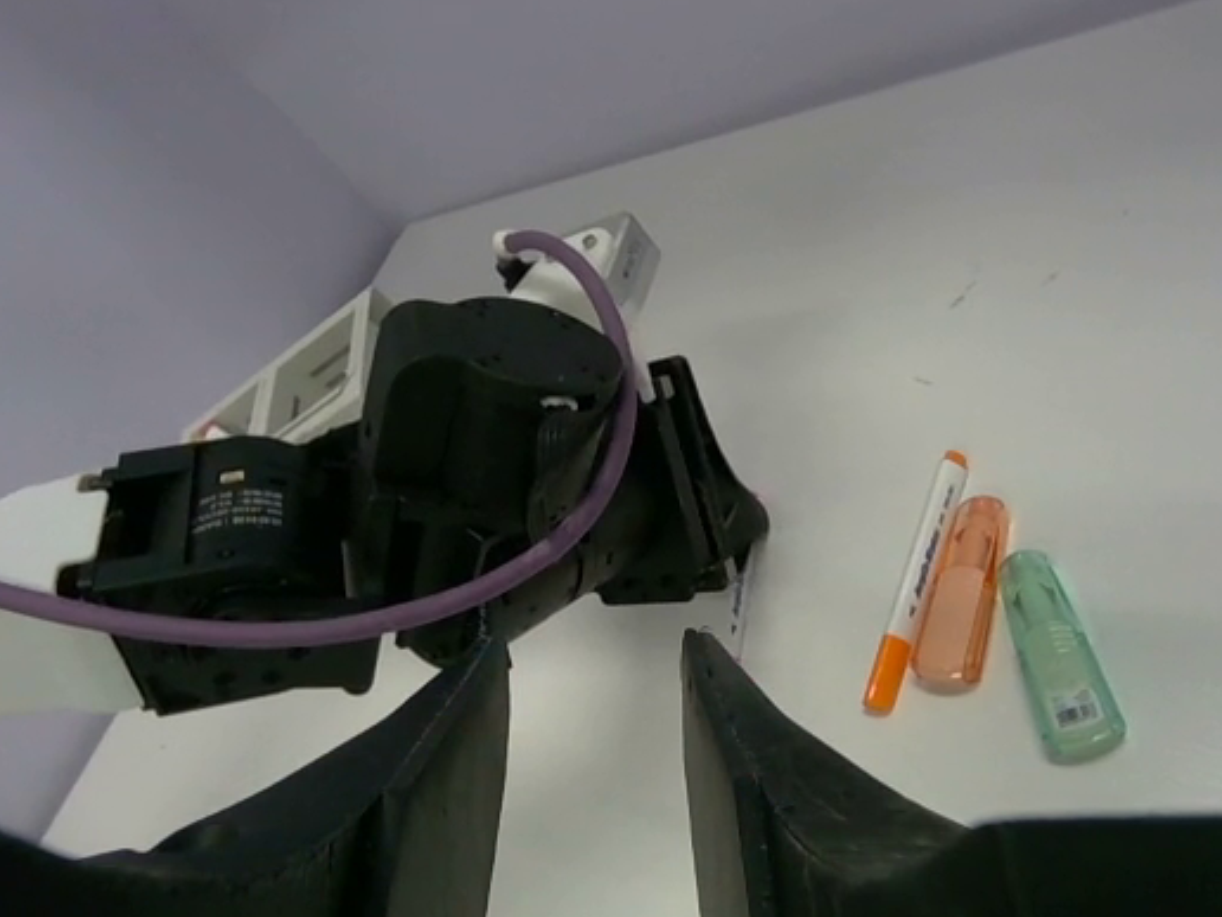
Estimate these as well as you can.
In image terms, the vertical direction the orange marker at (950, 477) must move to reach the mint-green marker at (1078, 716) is down.
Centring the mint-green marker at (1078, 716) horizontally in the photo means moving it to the left.
